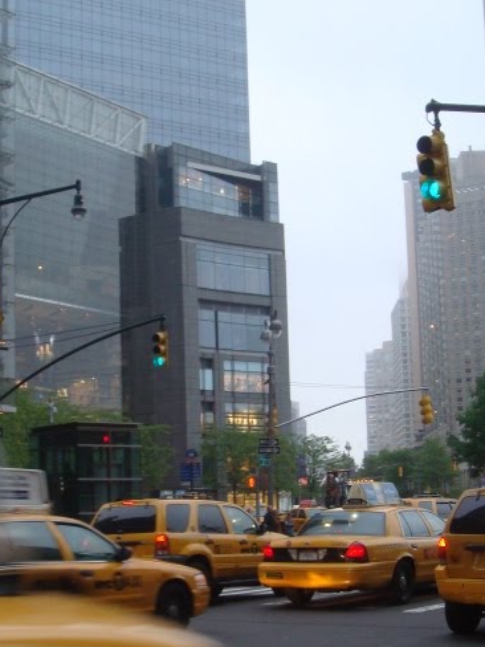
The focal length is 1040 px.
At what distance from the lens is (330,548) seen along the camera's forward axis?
51.9ft

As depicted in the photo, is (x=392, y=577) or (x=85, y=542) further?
(x=392, y=577)

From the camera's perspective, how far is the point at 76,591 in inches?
451

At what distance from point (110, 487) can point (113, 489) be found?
107 millimetres

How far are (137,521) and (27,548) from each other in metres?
5.77

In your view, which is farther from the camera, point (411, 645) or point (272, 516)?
point (272, 516)

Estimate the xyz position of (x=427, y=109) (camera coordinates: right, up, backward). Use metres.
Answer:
(2.39, 2.76, -13.89)

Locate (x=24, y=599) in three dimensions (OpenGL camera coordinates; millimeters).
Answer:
(-534, -676, -2491)

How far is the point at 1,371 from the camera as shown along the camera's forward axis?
38.2 metres

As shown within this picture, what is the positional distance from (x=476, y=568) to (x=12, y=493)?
5.91m

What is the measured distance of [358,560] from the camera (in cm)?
1570

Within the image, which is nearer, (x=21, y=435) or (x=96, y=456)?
(x=96, y=456)

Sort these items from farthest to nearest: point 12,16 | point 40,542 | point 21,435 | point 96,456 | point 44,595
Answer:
point 21,435
point 12,16
point 96,456
point 40,542
point 44,595

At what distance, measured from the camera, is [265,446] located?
3811 cm

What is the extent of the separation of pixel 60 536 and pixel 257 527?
6979 mm

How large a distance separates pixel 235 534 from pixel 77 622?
629 inches

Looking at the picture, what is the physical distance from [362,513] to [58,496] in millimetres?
11765

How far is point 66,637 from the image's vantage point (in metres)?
2.12

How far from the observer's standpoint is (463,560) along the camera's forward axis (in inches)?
485

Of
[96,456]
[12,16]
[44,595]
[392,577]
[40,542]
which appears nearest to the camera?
[44,595]

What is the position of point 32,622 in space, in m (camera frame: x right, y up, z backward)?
(-0.45, -0.64, -2.19)

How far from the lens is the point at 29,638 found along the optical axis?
6.79 ft

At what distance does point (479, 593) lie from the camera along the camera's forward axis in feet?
39.6
